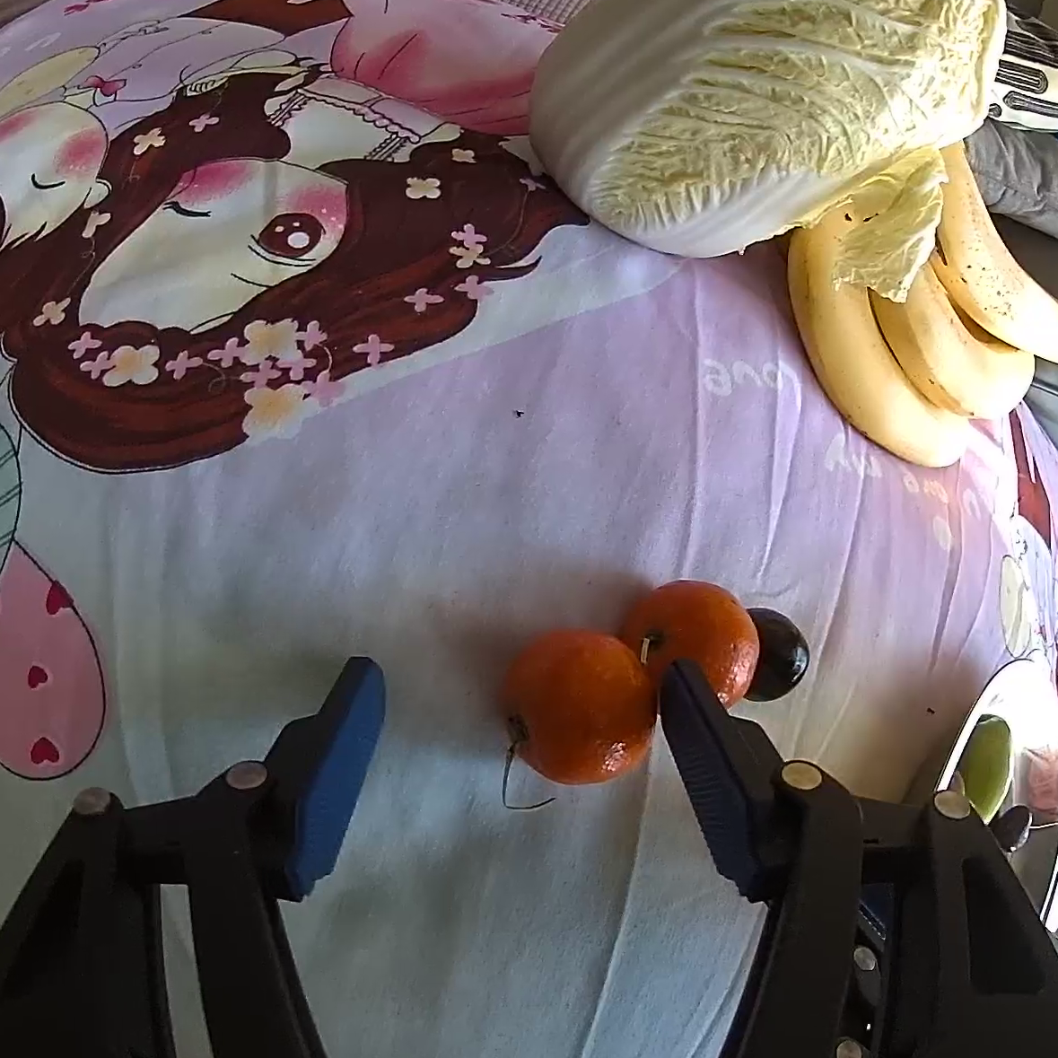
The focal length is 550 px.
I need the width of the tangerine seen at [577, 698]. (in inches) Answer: 1.3
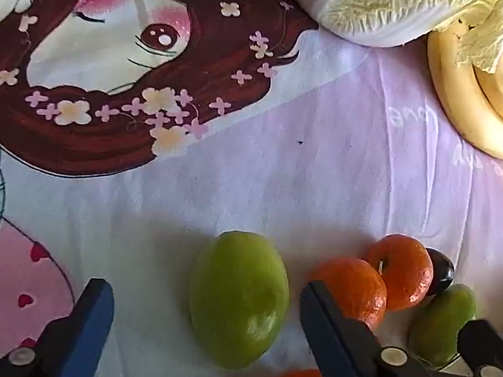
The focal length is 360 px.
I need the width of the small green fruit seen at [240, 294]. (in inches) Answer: 1.5
